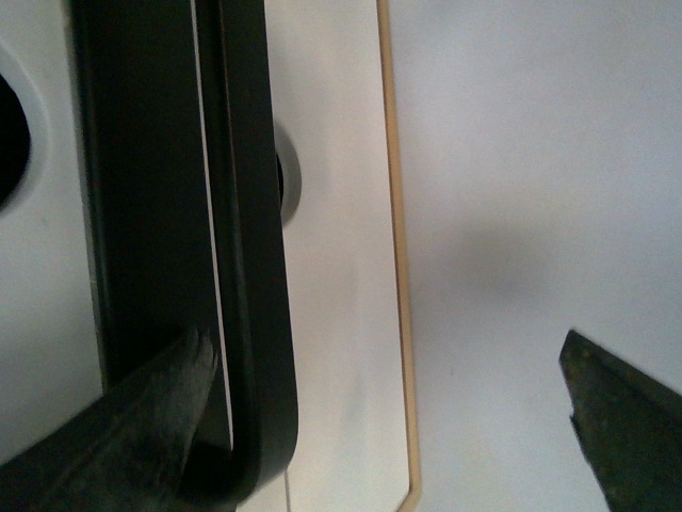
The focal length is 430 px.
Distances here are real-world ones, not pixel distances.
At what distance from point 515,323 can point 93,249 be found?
0.628 feet

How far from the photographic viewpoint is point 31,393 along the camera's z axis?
77 millimetres

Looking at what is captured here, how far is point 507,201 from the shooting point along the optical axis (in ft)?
0.695

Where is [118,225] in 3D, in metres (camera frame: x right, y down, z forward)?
(-0.045, -0.007, 0.085)

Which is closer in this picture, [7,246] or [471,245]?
[7,246]

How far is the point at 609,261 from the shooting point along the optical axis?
0.624 feet

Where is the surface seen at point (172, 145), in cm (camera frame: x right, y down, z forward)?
(-3.6, -2.5, 9.1)

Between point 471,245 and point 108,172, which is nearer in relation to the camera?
point 108,172

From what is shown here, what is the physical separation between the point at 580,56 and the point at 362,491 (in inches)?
8.62

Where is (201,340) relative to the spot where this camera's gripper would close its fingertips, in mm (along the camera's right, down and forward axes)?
(-41, -1, -9)

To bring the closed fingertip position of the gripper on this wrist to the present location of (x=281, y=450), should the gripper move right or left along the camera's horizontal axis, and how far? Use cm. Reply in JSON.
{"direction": "left", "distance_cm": 2.2}

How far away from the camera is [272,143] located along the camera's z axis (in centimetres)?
8.6

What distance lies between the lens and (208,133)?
79 millimetres

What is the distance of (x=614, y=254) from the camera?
0.620ft

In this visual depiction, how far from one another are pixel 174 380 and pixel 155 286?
0.81 inches

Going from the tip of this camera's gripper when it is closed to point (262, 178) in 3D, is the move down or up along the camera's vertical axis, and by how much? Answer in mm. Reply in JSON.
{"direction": "up", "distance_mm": 35}

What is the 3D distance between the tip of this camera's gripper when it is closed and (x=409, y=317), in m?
0.145

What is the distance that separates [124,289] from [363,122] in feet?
0.513

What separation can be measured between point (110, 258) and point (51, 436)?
0.034m

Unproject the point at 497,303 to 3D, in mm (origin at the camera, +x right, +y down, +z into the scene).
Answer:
(80, 21, 218)

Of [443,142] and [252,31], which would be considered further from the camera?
[443,142]

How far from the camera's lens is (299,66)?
0.556ft

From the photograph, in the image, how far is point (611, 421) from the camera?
82 millimetres

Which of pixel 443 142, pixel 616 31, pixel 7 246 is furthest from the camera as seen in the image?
pixel 443 142

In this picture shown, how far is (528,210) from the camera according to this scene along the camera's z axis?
0.679 feet

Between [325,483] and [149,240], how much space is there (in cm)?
12.3

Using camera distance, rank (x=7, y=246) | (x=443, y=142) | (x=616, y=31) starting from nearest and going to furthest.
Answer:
(x=7, y=246)
(x=616, y=31)
(x=443, y=142)
